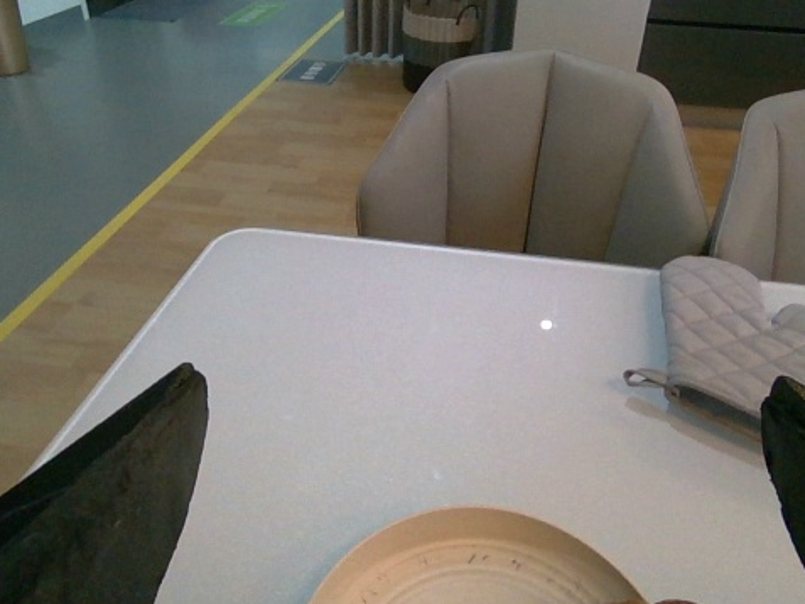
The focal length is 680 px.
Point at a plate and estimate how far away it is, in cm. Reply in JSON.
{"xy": [444, 574], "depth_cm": 43.5}
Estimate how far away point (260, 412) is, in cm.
57.7
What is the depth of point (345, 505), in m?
0.50
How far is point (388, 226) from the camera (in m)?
0.91
